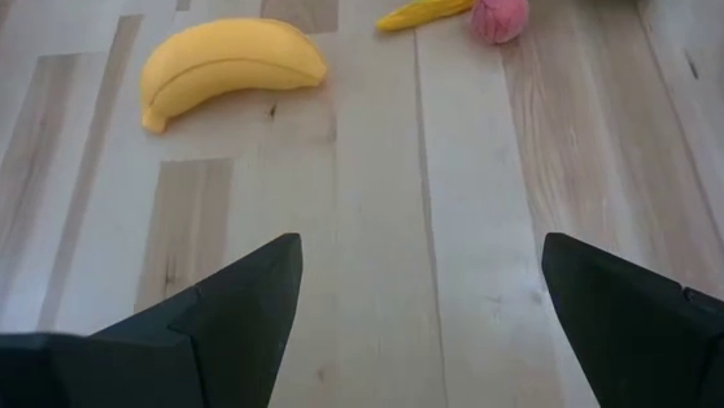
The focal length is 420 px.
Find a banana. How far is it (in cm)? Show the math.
Location: (225, 56)
Endpoints: (140, 91), (309, 40)
Span in pixels = √((309 − 140)² + (91 − 40)²) = 177 px
Actual span ≈ 8.6 cm
Distance from the camera = focal length × actual span / span in pixels = 420 × 8.6 / 177 = 20.4 cm
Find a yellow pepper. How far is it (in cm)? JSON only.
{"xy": [448, 4], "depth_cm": 22.7}
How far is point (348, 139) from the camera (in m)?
0.209
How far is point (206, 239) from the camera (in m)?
0.195
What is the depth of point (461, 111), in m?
0.211
